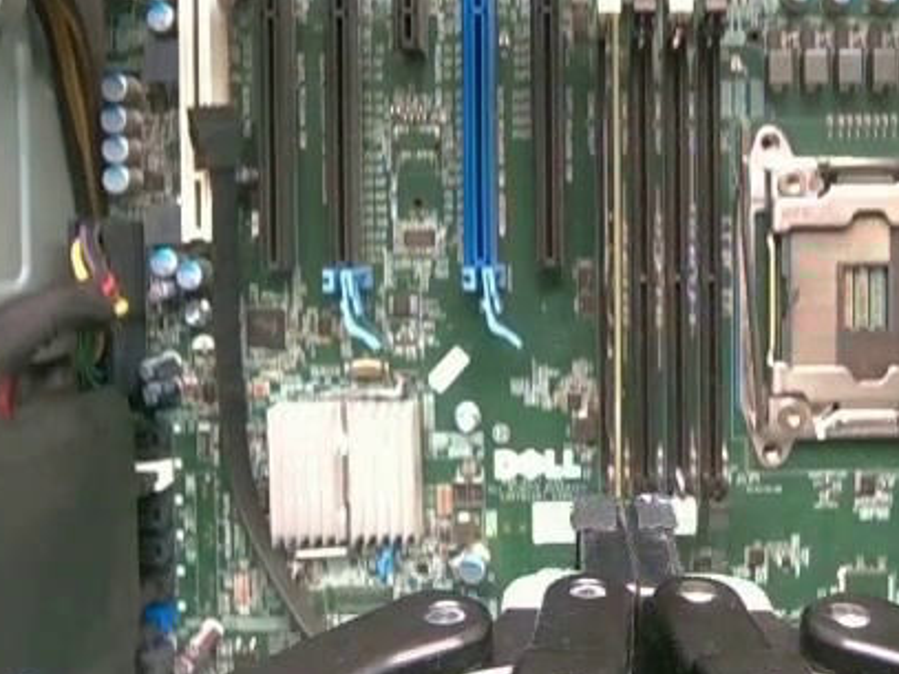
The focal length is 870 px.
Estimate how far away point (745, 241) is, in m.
0.264
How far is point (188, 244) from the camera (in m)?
0.264
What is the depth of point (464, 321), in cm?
26.8
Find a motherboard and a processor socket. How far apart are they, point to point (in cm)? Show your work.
Motherboard: pixel (630, 208), depth ≈ 26.5 cm
Processor socket: pixel (862, 253), depth ≈ 26.5 cm
Gap across the image ≈ 7.2 cm
Depth gap = 26.5 - 26.5 = 0.0 cm
Total distance = √(gap across the image² + depth gap²) = √(7.2² + 0.0²) = 7.2 cm
